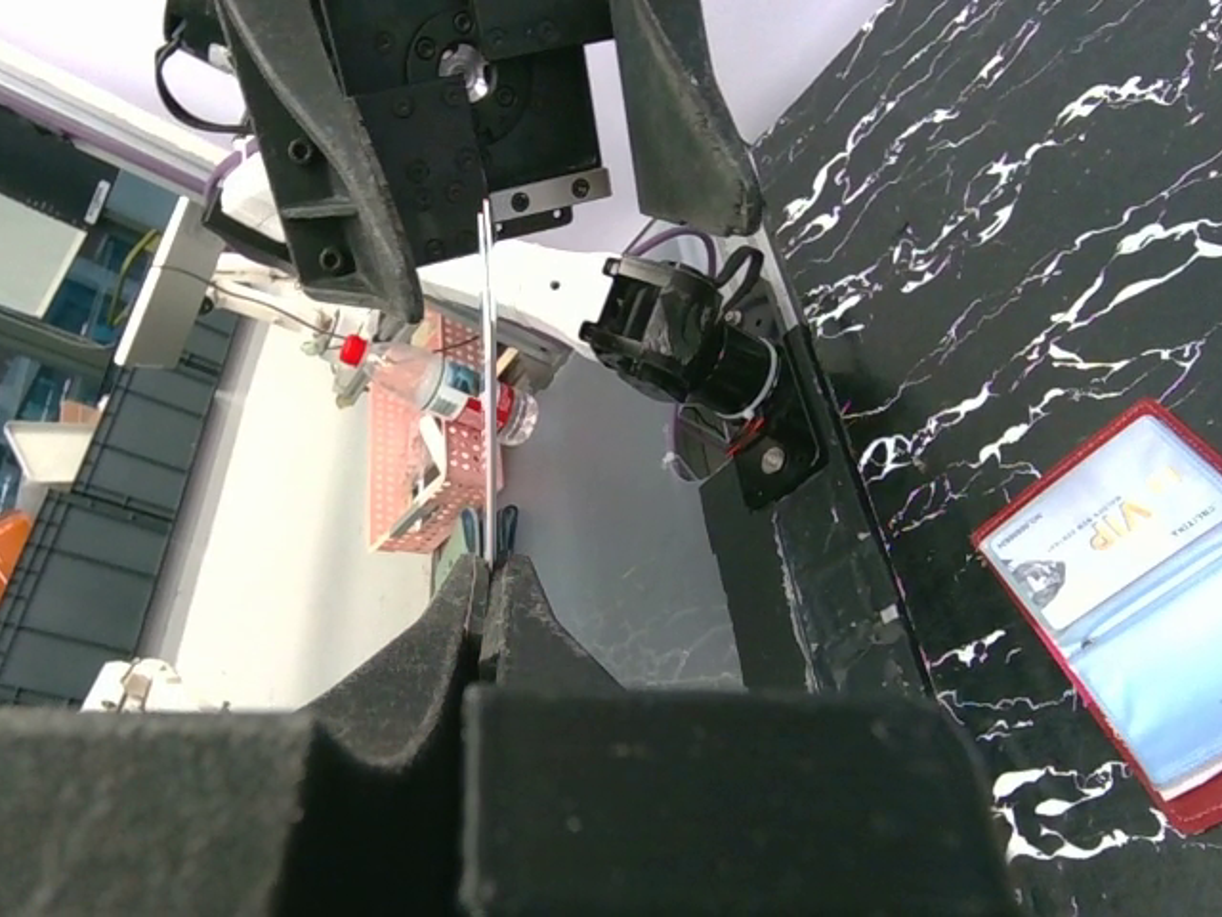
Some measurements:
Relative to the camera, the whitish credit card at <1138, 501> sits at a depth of 358 millimeters.
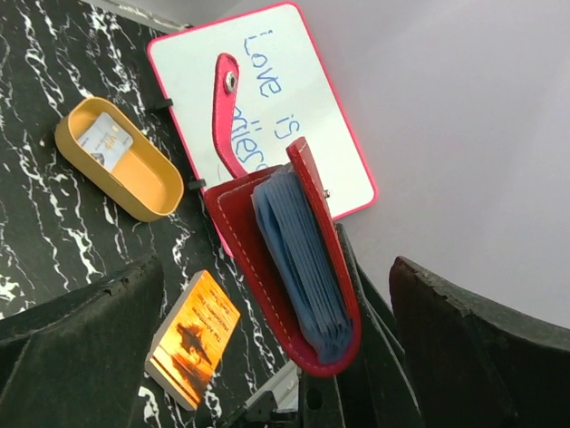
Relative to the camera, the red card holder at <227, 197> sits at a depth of 130 millimeters.
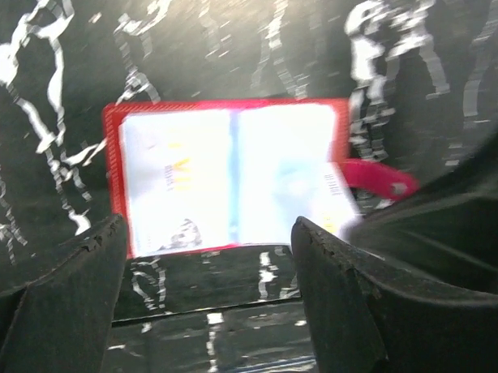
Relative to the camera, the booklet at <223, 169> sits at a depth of 227 millimeters.
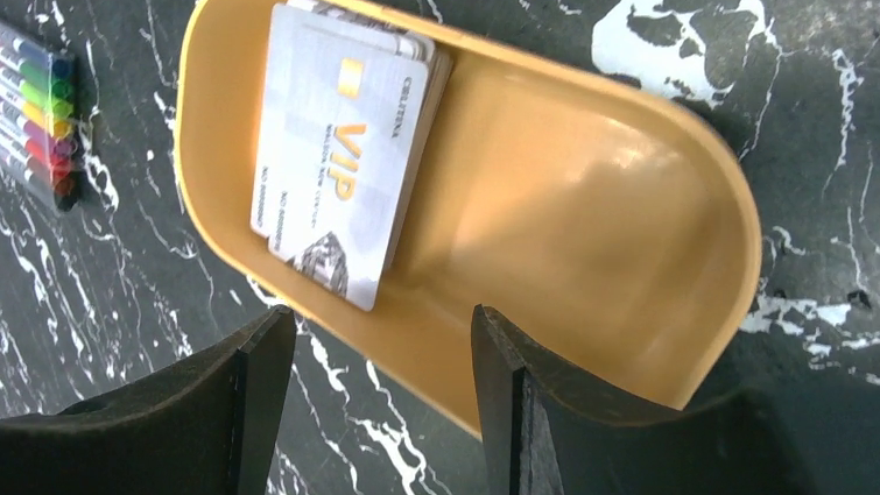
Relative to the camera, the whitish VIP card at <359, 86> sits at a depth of 158 millimeters.
